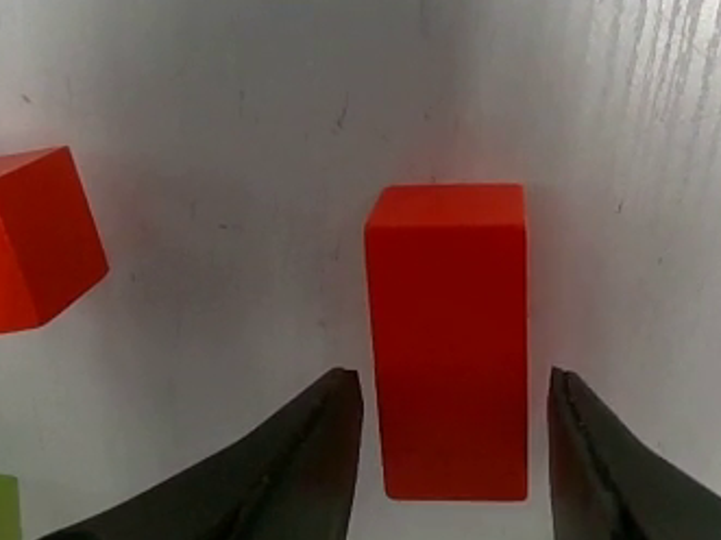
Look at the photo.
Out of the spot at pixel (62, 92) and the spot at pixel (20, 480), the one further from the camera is the spot at pixel (20, 480).
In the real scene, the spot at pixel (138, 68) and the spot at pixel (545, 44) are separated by 2.7 inches, point to point.
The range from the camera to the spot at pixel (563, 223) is 5.9 inches.
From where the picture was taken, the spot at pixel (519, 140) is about 5.7 inches away.
